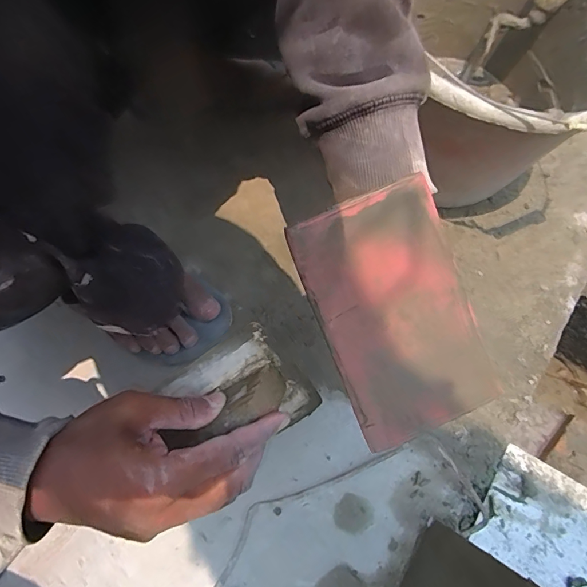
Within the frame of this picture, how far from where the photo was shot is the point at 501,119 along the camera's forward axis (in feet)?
1.16

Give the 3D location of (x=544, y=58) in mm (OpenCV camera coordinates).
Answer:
(292, -272, 500)

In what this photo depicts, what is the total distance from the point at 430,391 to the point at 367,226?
0.11m

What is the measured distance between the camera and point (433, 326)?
25.7 centimetres

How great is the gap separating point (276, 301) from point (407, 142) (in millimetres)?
263

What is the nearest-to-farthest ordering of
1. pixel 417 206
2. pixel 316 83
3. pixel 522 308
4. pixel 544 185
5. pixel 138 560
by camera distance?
1. pixel 417 206
2. pixel 316 83
3. pixel 138 560
4. pixel 522 308
5. pixel 544 185

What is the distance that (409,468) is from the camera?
42.8 cm

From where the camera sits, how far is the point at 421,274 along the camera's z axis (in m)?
0.25

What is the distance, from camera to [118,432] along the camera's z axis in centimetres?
24.9

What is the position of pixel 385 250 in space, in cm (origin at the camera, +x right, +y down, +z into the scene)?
(5.2, -2.4, 24.2)

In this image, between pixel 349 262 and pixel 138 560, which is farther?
pixel 138 560

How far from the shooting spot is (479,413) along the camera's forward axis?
0.45 meters

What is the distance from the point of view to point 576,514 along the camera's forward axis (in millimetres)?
433

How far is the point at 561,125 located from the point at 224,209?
355mm

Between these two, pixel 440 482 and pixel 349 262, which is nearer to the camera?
pixel 349 262

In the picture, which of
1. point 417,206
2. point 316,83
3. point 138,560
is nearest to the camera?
point 417,206

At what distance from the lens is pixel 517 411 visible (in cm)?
45.1

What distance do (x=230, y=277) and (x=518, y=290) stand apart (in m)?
0.34

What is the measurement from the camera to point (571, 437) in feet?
3.31

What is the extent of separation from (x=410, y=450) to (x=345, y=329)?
24.2 cm

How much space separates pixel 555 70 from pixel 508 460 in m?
0.43

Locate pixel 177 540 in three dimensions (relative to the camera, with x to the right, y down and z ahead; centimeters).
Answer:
(-11.2, 23.7, 41.3)

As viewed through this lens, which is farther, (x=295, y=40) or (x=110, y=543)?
(x=110, y=543)
